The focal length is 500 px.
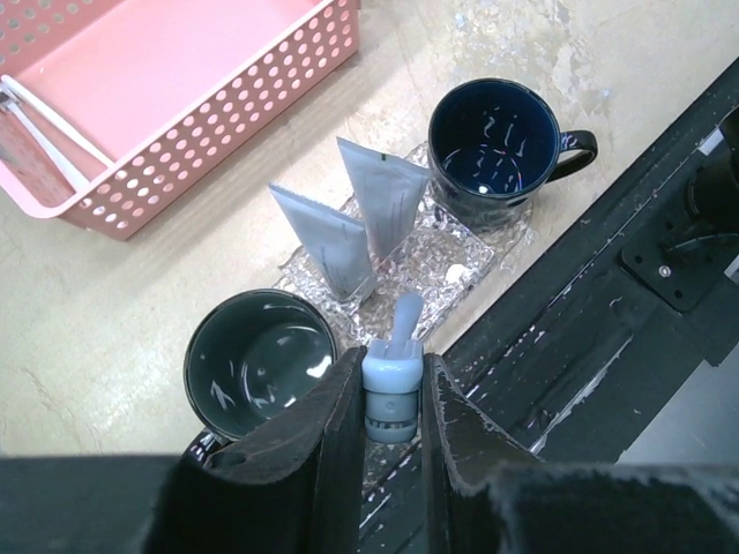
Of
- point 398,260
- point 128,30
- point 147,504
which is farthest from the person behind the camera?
point 128,30

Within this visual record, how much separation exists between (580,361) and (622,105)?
23.4 centimetres

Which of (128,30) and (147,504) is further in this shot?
(128,30)

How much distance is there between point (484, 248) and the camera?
31.6 cm

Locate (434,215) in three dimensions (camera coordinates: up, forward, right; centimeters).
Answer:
(4.0, 32.1, 4.3)

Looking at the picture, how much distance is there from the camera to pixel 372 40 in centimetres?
45.6

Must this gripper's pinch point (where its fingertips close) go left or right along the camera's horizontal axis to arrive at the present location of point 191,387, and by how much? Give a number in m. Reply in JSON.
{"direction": "left", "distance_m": 0.110}

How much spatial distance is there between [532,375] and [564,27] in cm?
32.3

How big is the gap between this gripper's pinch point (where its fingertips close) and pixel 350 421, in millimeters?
58

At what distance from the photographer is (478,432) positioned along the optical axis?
0.09 m

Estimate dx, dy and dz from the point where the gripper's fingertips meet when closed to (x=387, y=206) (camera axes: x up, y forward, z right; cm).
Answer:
(6.6, 13.7, 0.3)

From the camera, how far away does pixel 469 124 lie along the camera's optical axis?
1.228 ft

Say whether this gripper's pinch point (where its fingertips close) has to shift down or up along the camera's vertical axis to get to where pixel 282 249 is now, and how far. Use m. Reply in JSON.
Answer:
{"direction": "up", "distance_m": 0.047}

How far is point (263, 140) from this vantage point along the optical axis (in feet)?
1.44

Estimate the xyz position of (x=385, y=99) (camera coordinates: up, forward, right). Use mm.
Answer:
(156, 440, 15)

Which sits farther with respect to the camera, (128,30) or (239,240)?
(128,30)

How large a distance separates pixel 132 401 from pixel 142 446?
0.113 ft

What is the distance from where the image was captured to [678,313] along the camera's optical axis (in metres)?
0.37

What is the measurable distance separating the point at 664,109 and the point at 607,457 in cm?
30.4

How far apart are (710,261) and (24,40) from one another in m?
0.60

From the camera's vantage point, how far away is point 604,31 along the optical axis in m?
0.44

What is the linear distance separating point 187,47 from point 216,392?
0.32 m

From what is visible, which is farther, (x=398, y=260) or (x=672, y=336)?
(x=672, y=336)

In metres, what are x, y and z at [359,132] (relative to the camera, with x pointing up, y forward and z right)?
(0.125, 0.434, -0.007)

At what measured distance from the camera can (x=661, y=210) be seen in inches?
15.33

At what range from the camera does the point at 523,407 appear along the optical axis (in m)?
0.36

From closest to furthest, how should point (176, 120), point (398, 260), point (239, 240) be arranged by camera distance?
point (398, 260) < point (176, 120) < point (239, 240)
